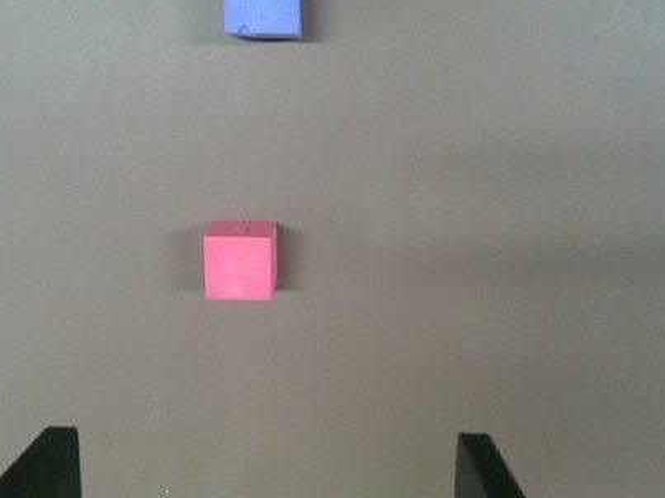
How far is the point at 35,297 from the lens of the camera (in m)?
0.64

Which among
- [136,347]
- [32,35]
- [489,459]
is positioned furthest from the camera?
[136,347]

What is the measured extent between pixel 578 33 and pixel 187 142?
0.37 meters

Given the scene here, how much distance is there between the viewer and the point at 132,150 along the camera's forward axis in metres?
0.60

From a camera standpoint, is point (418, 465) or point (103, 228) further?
point (418, 465)

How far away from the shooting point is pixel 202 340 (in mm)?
650

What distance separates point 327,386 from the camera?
664mm

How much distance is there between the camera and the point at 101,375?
2.160 feet

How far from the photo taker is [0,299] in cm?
63.6

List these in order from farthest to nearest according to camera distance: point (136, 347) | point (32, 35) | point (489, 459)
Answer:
point (136, 347) > point (32, 35) > point (489, 459)

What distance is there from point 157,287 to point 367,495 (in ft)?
1.04

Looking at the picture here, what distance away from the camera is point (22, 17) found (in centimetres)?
56.6

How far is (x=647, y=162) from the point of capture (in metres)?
0.61

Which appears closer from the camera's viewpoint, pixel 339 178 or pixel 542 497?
pixel 339 178

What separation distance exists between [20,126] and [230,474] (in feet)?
1.36

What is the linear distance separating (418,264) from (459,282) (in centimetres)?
4.5

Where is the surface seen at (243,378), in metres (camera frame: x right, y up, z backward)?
(-0.092, -0.133, -0.661)

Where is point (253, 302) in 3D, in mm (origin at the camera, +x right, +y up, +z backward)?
(-80, -53, -639)

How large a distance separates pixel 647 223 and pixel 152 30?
1.644ft

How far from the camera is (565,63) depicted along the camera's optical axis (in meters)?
0.58

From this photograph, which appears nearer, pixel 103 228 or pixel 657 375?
pixel 103 228

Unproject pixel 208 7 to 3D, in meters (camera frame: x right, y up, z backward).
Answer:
(-0.112, 0.219, -0.567)

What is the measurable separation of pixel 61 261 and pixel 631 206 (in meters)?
0.56
